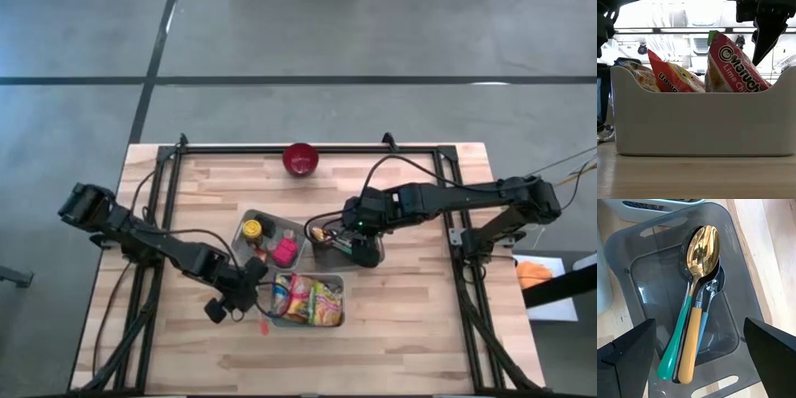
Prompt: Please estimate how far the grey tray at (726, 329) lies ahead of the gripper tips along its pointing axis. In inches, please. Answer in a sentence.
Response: The remaining forward travel before the fingers are even with the grey tray at (726, 329) is 5.4 inches.

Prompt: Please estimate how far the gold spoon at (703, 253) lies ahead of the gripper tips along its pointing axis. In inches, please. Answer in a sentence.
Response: The remaining forward travel before the fingers are even with the gold spoon at (703, 253) is 5.3 inches.

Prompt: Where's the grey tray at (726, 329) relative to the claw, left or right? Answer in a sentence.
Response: Horizontally, the grey tray at (726, 329) is offset from the gripper to the right.

